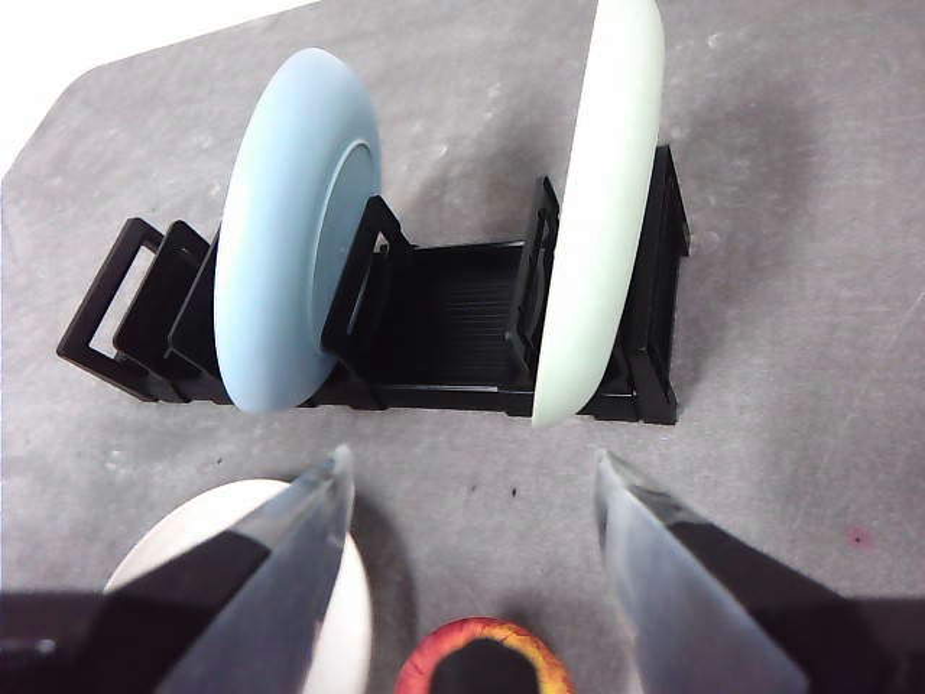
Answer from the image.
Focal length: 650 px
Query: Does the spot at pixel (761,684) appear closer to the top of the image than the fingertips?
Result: No.
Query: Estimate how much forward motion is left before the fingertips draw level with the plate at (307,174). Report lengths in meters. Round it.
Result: 0.18 m in the pointing direction.
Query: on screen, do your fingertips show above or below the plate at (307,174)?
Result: The fingertips appear below the plate at (307,174) in the photo.
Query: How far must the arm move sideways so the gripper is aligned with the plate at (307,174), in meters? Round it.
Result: 0.07 m left, approximately.
